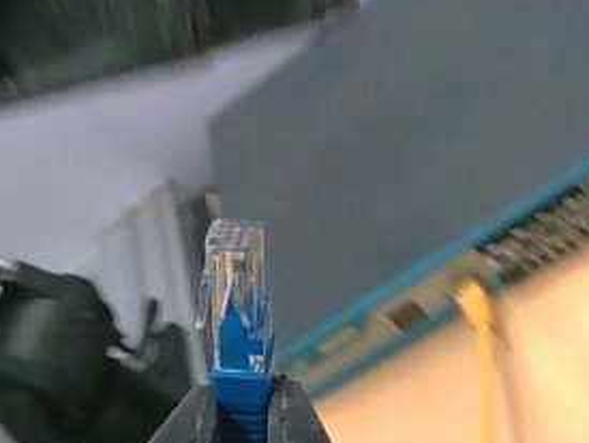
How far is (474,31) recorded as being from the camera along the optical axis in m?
0.512

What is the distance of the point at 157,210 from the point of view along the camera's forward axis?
0.728 metres

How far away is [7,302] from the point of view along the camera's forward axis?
444 millimetres

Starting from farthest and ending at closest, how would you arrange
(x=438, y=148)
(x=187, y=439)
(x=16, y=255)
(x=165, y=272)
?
(x=16, y=255), (x=165, y=272), (x=438, y=148), (x=187, y=439)

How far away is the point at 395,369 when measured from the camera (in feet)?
1.454

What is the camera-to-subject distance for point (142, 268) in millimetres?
681

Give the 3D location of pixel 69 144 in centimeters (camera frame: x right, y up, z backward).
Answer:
(-19.2, 6.5, -72.7)

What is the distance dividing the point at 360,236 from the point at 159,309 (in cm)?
21.8

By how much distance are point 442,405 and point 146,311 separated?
11.10 inches

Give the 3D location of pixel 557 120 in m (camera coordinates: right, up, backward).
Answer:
(0.128, 0.048, -0.420)

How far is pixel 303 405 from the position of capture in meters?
0.127

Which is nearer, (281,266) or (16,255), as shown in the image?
(281,266)

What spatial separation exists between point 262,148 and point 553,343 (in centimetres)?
26.0

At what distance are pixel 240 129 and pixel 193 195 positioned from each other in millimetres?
114

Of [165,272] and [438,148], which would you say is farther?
[165,272]

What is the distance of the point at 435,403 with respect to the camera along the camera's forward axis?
16.23 inches

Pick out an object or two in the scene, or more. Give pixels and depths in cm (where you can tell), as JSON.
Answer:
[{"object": "plug", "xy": [236, 287], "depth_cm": 13.5}, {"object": "yellow cable", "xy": [476, 304]}]

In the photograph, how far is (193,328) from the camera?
58.4cm
